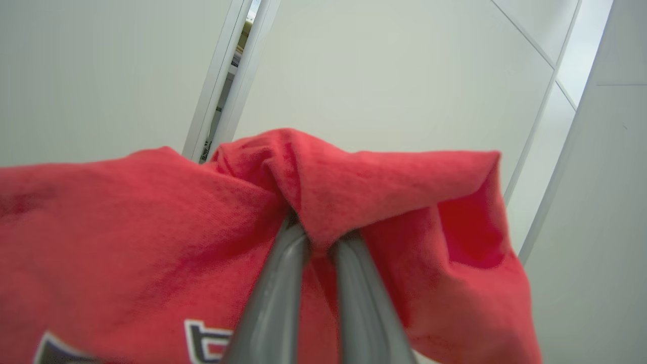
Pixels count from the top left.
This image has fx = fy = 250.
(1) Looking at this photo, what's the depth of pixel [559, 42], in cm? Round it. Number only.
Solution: 89
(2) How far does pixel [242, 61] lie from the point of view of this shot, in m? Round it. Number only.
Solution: 0.47
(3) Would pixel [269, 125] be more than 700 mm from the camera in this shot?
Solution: no
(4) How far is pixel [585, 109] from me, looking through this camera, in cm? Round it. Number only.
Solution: 74
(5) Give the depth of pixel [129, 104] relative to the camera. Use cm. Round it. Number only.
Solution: 41
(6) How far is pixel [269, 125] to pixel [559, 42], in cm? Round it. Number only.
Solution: 116
